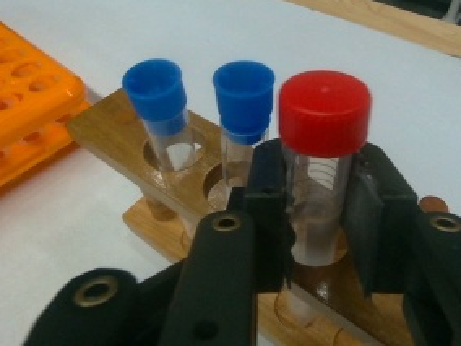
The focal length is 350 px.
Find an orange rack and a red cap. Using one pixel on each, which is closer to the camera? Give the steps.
Orange rack: at (8, 93), depth ≈ 20.9 cm
Red cap: at (325, 98), depth ≈ 6.3 cm
Comparison: 6.3 < 20.9
Answer: red cap
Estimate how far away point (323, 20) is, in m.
0.358
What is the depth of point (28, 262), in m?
0.189
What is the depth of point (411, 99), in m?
0.278
